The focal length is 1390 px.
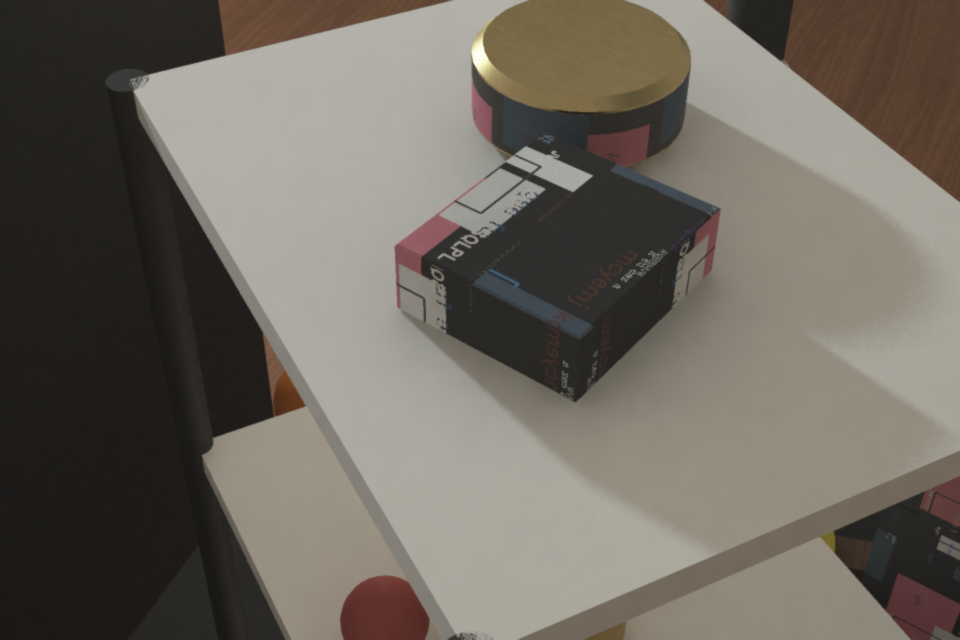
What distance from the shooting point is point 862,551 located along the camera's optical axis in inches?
37.02

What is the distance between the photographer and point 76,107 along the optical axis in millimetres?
1170

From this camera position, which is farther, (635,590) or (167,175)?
(167,175)

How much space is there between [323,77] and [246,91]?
33 millimetres

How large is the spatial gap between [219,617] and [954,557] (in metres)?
0.425

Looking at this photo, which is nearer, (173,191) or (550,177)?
(550,177)

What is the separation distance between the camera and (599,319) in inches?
16.79

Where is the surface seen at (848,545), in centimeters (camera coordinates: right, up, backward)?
(25.1, -15.3, -94.4)

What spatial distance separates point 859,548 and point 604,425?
1.866ft

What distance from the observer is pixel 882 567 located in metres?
0.830

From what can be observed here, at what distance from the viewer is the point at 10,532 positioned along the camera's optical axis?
124.9 centimetres

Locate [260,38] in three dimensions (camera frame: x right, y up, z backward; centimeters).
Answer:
(-43.5, 55.8, -275.1)

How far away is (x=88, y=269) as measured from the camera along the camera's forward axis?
49.28 inches

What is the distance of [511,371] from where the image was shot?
45.0 centimetres

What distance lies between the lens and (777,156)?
21.29 inches

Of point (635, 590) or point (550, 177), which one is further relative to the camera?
point (550, 177)

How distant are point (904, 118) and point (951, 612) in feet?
6.182
